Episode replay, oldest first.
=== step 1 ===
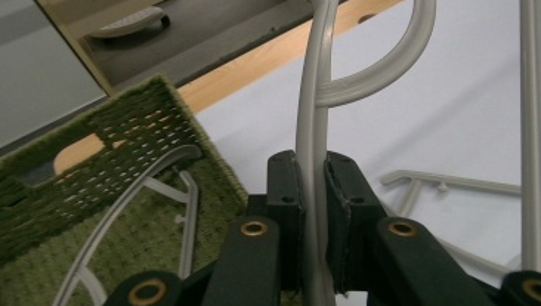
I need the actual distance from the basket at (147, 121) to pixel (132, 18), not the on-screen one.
64.1 in
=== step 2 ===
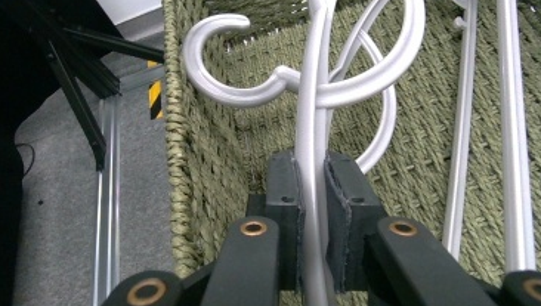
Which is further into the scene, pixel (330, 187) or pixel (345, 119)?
pixel (345, 119)
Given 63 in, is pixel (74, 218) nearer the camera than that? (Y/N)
Y
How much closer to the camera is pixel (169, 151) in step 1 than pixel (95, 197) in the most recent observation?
26.9 in
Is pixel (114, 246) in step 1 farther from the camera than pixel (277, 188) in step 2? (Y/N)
Y
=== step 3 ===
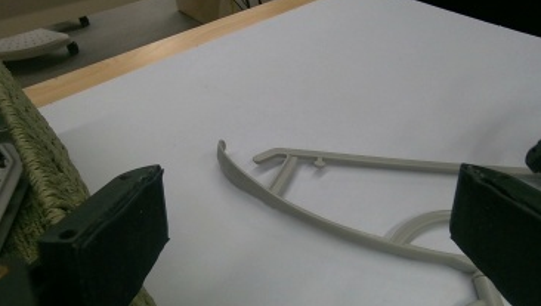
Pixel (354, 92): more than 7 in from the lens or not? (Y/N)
Y
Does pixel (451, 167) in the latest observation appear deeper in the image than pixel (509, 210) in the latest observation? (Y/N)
Y
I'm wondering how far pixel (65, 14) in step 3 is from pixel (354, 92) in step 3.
52.1 in
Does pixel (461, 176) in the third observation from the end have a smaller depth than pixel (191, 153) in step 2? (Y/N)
N
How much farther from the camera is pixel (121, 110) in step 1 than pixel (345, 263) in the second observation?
9.3 in
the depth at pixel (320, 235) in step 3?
9.7 in
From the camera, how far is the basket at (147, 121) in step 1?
13.3 in
